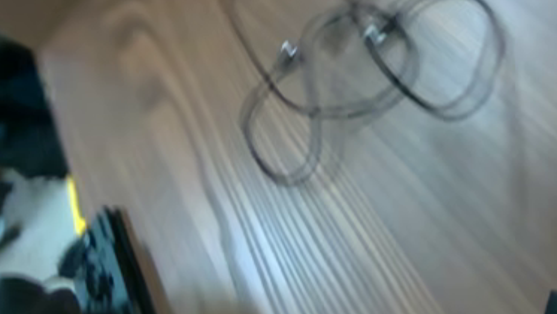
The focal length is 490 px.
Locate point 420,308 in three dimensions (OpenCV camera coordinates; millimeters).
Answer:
(92, 98, 309)

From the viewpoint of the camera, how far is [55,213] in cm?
217.7

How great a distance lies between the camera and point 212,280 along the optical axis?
43.3 cm

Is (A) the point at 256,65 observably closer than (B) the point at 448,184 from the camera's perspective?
No

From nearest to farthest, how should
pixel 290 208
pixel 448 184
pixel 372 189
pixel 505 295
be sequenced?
pixel 505 295 < pixel 448 184 < pixel 372 189 < pixel 290 208

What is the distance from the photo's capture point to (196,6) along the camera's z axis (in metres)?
0.55

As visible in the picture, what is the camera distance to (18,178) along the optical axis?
96.59 inches

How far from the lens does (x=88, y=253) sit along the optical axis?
0.52 m

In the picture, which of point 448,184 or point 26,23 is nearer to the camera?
point 448,184

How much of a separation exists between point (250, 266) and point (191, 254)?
0.07 m

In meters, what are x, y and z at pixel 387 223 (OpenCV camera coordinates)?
(0.077, 0.047, 0.337)

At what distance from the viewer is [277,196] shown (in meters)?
0.41

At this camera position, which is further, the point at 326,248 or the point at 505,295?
the point at 326,248

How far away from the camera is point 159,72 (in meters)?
0.56

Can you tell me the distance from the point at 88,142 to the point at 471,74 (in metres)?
0.48

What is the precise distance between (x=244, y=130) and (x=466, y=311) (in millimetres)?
249

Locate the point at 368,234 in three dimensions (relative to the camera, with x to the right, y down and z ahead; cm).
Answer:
(6.5, 5.5, 34.5)

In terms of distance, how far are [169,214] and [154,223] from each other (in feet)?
0.08

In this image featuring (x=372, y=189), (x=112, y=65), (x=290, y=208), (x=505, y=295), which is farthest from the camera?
(x=112, y=65)

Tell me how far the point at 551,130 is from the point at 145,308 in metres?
0.38

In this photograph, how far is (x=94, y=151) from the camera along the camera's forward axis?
2.005ft

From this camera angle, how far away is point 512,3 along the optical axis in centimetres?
31.4

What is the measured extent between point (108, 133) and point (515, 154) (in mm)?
469
